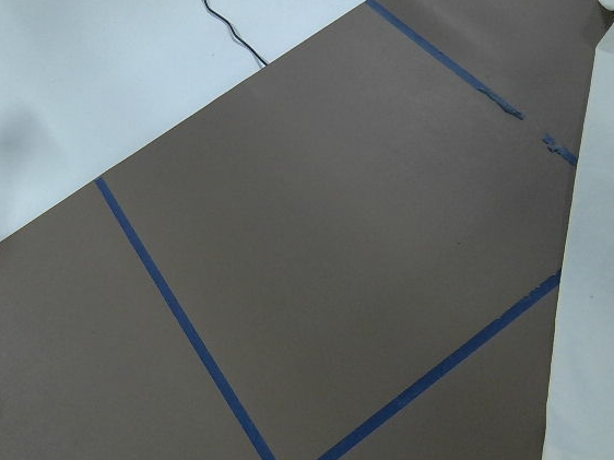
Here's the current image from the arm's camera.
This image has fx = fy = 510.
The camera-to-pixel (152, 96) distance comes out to 78.1 cm.
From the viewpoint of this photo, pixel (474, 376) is 43.2 cm away.
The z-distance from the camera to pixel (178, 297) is 50.5 cm.
